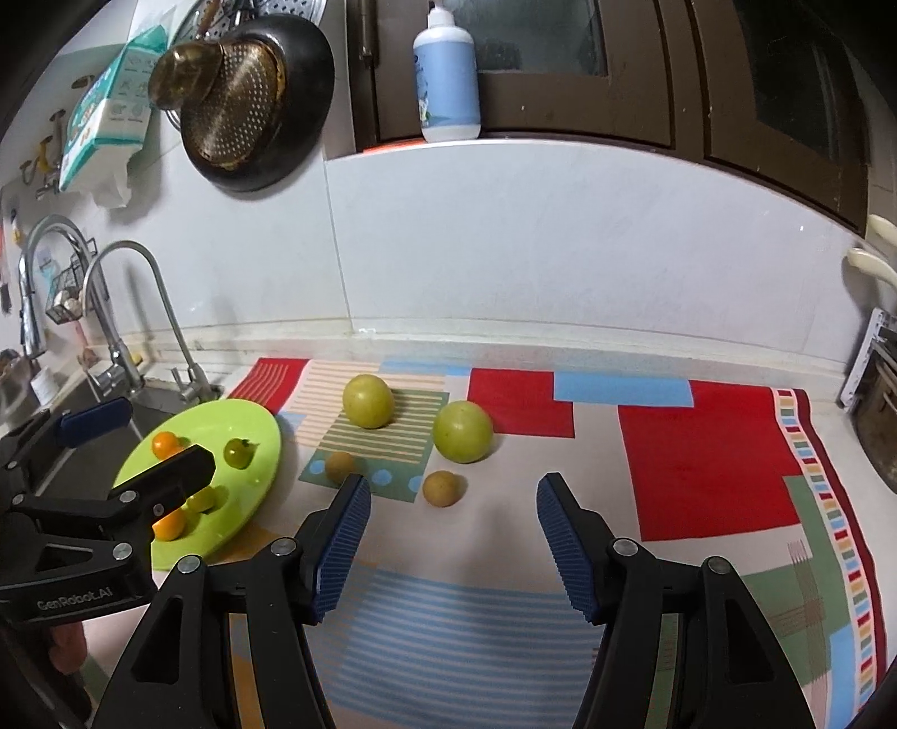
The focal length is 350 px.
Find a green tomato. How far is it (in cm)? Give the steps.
Position in the image: (462, 426)
Endpoints: (462, 400), (462, 462)
Size in the image = 462 - 400 = 62 px
True size ≈ 4.9 cm
Distance = focal length · true size / size in the image = 350 · 4.9 / 62 = 27.7 cm
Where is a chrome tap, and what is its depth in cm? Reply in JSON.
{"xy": [197, 388], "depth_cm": 37.3}
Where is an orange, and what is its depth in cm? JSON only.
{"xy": [175, 522], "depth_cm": 19.5}
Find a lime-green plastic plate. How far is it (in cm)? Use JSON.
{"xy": [210, 424], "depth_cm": 31.6}
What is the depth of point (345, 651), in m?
0.15
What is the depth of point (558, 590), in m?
0.18
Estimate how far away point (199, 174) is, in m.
0.30
